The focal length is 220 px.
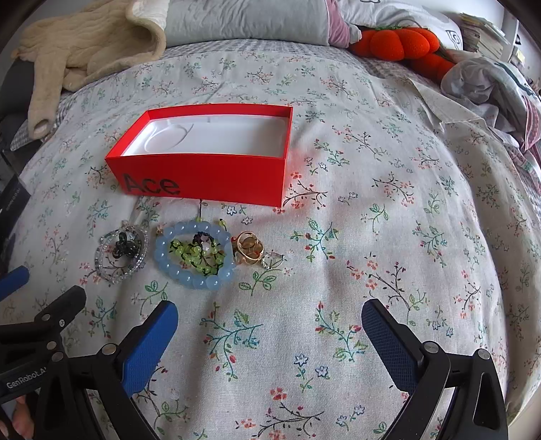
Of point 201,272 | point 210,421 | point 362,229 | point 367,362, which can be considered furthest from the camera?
point 362,229

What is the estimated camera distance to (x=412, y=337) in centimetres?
6.4

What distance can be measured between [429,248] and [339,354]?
14.1 centimetres

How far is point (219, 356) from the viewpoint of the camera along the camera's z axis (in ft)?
0.407

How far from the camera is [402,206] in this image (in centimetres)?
20.6

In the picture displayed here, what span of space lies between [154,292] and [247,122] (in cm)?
18.4

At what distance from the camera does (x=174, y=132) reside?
0.717 ft

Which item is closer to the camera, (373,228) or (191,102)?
(373,228)

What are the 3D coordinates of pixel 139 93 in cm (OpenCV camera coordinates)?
(-31.3, -31.5, 40.0)

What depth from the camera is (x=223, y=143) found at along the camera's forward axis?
0.201 m

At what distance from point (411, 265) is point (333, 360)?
113 millimetres

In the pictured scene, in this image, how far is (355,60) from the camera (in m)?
0.528

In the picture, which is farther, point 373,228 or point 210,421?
point 373,228

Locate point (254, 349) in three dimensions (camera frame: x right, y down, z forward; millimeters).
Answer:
(-11, 87, 130)

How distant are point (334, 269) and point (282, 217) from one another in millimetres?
65

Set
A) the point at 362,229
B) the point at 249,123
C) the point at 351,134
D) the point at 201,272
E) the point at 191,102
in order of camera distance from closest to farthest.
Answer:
1. the point at 201,272
2. the point at 362,229
3. the point at 249,123
4. the point at 351,134
5. the point at 191,102

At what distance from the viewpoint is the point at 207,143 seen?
0.202 m

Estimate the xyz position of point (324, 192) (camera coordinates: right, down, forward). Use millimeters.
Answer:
(55, -29, 219)

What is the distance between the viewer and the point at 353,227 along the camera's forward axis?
0.191 metres

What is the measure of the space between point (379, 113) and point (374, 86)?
10.9 centimetres

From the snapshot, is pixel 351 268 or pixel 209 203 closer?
pixel 351 268

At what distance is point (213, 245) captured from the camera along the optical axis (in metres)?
0.176

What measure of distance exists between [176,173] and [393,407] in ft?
0.863
